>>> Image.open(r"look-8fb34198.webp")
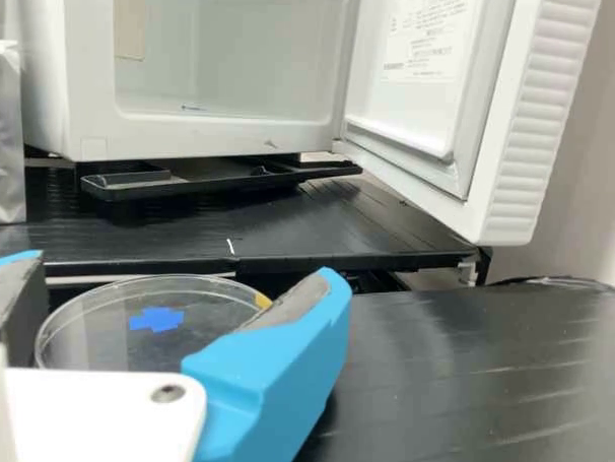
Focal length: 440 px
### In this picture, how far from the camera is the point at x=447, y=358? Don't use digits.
twenty centimetres

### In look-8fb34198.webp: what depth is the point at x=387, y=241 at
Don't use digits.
thirty-five centimetres

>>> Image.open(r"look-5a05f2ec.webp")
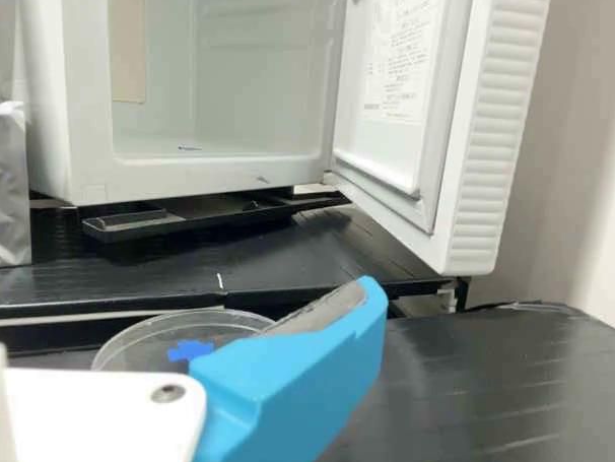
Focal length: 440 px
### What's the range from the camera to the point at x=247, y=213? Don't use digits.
forty-three centimetres

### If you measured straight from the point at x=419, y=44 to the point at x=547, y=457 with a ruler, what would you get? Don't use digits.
twenty-six centimetres

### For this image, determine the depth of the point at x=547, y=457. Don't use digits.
seventeen centimetres

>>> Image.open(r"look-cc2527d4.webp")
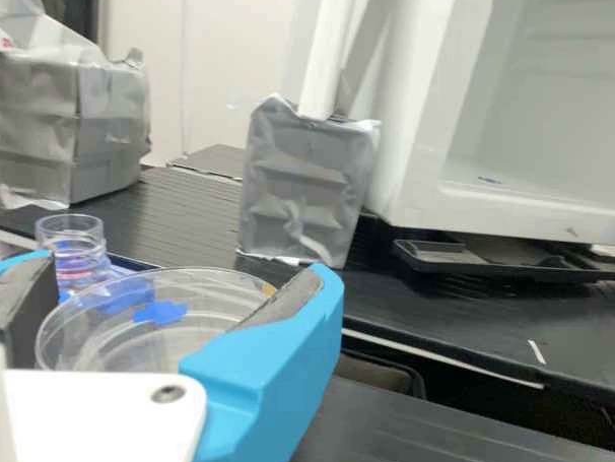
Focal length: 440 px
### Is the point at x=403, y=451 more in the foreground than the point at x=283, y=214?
yes

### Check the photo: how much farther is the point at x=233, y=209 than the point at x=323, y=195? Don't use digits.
thirteen centimetres

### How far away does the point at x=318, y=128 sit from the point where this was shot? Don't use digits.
thirty-two centimetres

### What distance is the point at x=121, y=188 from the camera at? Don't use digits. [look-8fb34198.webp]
thirty-two centimetres

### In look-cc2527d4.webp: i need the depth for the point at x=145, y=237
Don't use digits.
thirty-six centimetres

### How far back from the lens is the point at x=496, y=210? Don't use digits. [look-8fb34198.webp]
twenty-four centimetres

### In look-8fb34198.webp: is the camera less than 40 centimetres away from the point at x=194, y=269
yes

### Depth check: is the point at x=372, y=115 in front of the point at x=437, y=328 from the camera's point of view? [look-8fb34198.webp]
no

